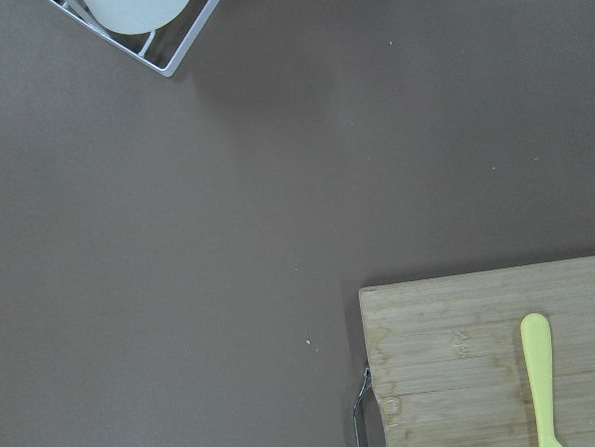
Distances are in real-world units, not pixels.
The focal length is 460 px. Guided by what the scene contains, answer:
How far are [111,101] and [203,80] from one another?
3.20 inches

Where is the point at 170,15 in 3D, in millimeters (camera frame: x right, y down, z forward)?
(-83, -136, 305)

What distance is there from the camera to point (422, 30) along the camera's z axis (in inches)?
15.38

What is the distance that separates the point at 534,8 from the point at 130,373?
45.3 cm

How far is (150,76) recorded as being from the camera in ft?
1.30

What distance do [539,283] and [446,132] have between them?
0.14m

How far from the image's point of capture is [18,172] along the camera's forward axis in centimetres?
39.6

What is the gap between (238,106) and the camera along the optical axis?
15.46 inches

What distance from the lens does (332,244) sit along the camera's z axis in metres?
0.38

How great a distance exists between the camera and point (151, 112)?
39.5 centimetres

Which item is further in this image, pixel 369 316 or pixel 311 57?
pixel 311 57

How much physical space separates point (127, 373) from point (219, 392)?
0.08 metres

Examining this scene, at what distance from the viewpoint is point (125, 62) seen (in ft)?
1.31

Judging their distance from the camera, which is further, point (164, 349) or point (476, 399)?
point (164, 349)

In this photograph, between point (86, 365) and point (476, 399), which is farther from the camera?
point (86, 365)

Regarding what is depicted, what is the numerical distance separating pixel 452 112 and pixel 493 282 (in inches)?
5.61

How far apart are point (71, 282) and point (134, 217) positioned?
7.6 cm

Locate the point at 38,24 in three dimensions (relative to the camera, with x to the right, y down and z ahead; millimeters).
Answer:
(-225, -172, 403)

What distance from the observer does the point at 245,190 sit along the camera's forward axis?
1.273 feet

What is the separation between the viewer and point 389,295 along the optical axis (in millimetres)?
363

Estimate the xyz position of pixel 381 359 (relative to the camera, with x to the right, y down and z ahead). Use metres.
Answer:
(0.065, 0.106, 0.360)
